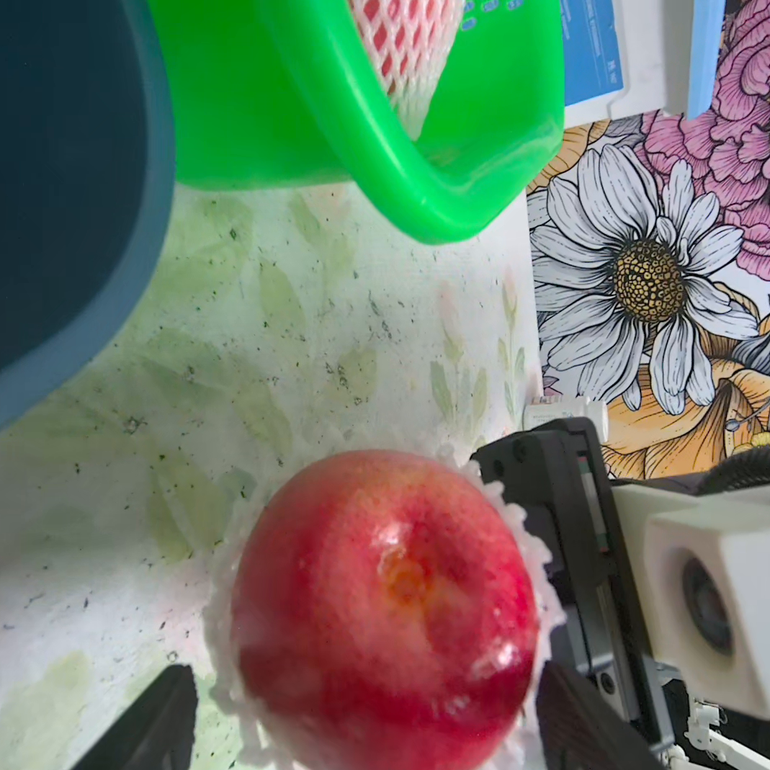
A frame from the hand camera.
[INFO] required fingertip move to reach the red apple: 0.1 inches right / 0.7 inches up / 0.1 inches forward.
